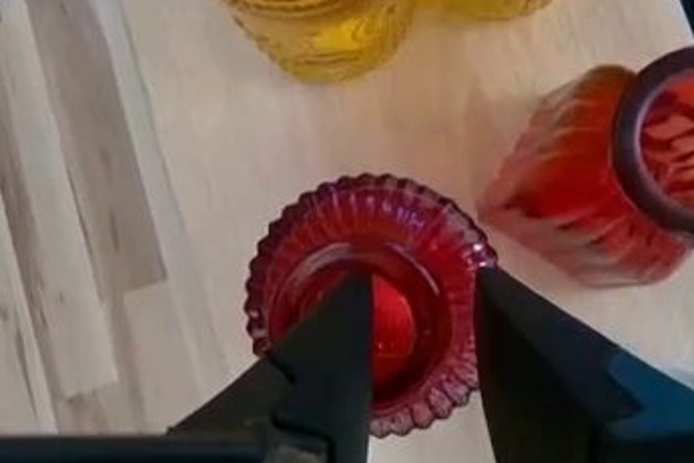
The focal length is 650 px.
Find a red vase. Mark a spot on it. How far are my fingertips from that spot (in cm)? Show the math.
Where the fingertips would meet: pixel (425, 299), depth ≈ 10.9 cm
Red vase: pixel (650, 167), depth ≈ 12.8 cm
Forward = object depth − fingertip depth = 12.8 − 10.9 = 1.9 cm
Right of the fingertips ≈ 4.6 cm
Down from the fingertips ≈ -2.3 cm
Distance = √(forward² + right² + down²) = √(1.9² + 4.6² + (-2.3)²) = 5.5 cm
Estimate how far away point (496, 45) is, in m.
0.236
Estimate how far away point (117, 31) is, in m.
0.401
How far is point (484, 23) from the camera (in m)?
0.237
